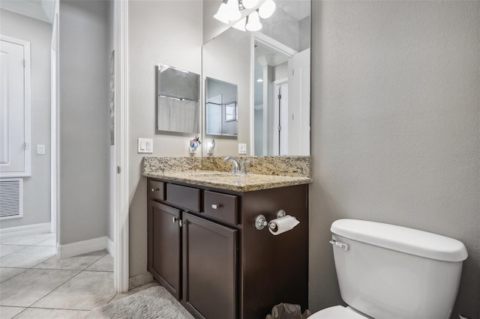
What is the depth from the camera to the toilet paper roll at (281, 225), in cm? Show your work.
Edge pixels: (268, 230), (298, 220)
Physical size parallel to the image plane ≈ 14.0 cm
Apparent size = √((298 - 268)² + (230 - 220)²) = 32 px
Focal length ≈ 230 px
Depth = focal length × physical size / apparent size = 230 × 14.0 / 32 = 100.6 cm
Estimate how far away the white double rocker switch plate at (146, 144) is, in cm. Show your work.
Edge pixels: (145, 138), (145, 153)
Physical size parallel to the image plane ≈ 11.8 cm
Apparent size = 153 - 138 = 15 px
Depth = focal length × physical size / apparent size = 230 × 11.8 / 15 = 180.9 cm
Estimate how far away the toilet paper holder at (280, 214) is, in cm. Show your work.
Edge pixels: (254, 226), (284, 210)
Physical size parallel to the image plane ≈ 15.6 cm
Apparent size = √((284 - 254)² + (226 - 210)²) = 34 px
Depth = focal length × physical size / apparent size = 230 × 15.6 / 34 = 105.5 cm
